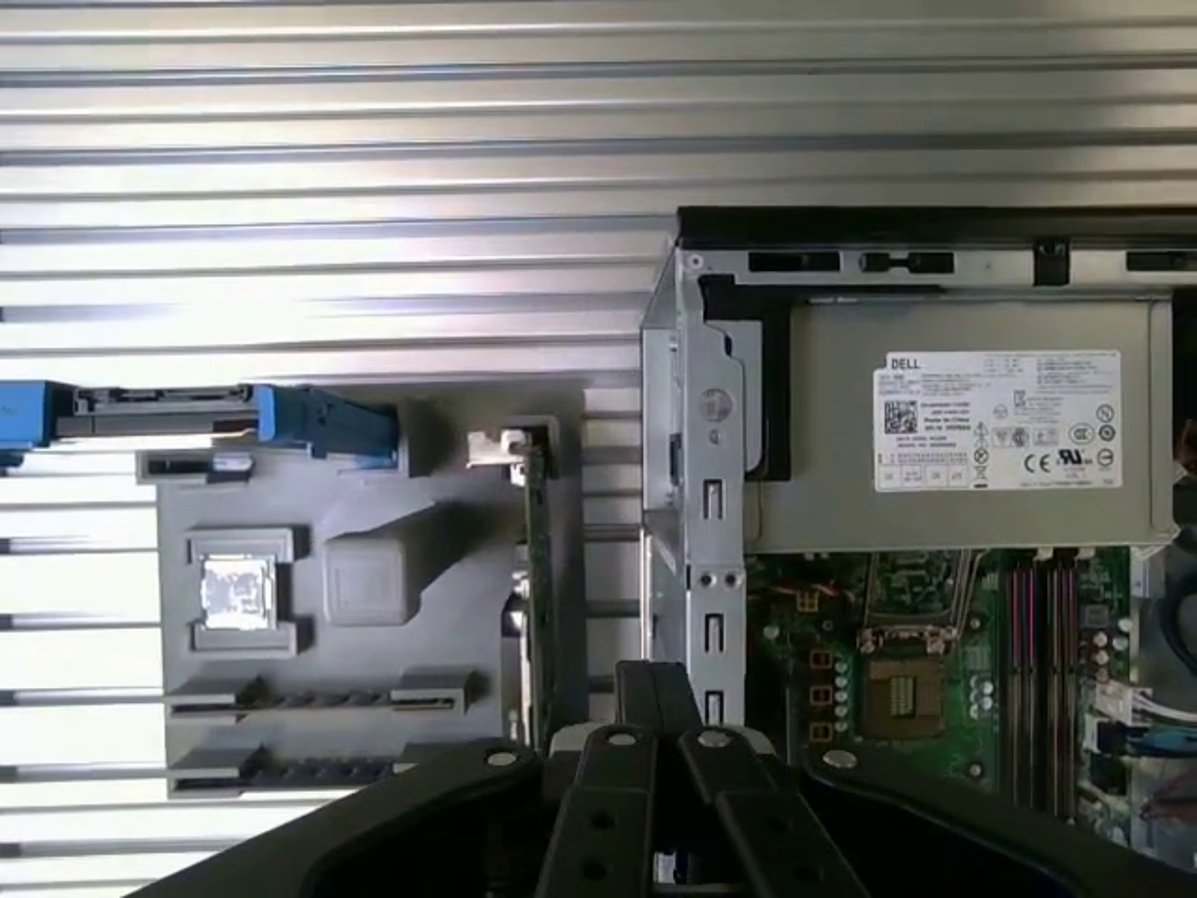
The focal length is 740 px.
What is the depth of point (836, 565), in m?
0.365
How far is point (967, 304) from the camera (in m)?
0.225
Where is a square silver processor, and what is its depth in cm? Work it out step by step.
Location: (238, 597)
Edges: (201, 593), (275, 593)
Span in the image = 275 − 201 = 74 px
True span ≈ 3.7 cm
Depth = focal length × true span ÷ span in the image = 740 × 3.7 ÷ 74 = 37.0 cm
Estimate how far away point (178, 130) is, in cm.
37.7
